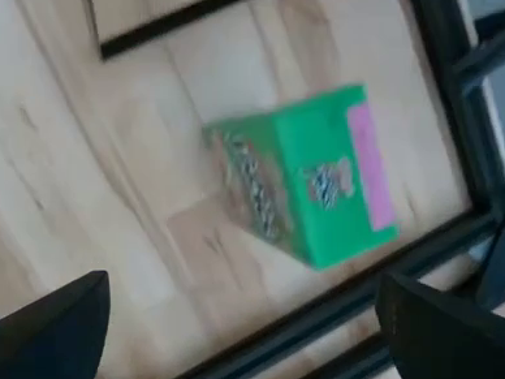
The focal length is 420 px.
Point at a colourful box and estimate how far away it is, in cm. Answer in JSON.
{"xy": [296, 153], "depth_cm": 17.1}
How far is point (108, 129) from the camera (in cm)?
27.0
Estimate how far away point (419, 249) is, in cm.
32.1
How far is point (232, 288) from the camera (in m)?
0.308
